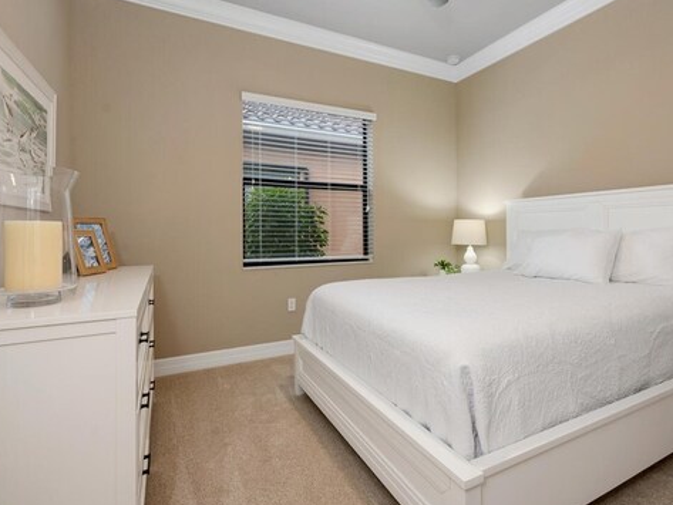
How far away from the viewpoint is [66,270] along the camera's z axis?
128 cm

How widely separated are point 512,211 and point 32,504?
3.38 metres

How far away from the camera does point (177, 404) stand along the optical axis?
8.04 ft

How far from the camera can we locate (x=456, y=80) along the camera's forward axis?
396 centimetres

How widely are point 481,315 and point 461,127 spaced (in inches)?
120

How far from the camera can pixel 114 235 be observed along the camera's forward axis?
9.10 feet

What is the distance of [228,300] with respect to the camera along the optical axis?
3.13 meters

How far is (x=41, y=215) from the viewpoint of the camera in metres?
1.29

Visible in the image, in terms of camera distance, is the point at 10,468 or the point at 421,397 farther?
the point at 421,397

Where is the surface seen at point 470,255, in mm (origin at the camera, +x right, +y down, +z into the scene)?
(1309, 22, 3569)

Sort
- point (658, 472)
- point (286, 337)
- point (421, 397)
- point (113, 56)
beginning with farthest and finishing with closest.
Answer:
point (286, 337), point (113, 56), point (658, 472), point (421, 397)

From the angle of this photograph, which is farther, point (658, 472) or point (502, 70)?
point (502, 70)

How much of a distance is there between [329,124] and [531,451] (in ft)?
9.72

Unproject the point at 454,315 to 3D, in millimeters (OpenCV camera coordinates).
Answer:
(480, 249, 1496)

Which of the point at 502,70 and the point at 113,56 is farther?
the point at 502,70

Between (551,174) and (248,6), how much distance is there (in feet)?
9.23

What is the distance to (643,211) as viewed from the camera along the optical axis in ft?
7.58

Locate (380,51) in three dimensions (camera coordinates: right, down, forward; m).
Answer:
(0.43, -1.93, 3.51)

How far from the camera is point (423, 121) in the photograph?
12.6 feet

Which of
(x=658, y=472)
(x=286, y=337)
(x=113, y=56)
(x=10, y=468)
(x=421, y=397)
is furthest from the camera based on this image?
(x=286, y=337)

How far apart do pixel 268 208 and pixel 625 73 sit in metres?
2.87

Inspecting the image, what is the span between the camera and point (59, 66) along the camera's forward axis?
92.1 inches

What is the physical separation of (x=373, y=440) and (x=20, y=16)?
2362 millimetres
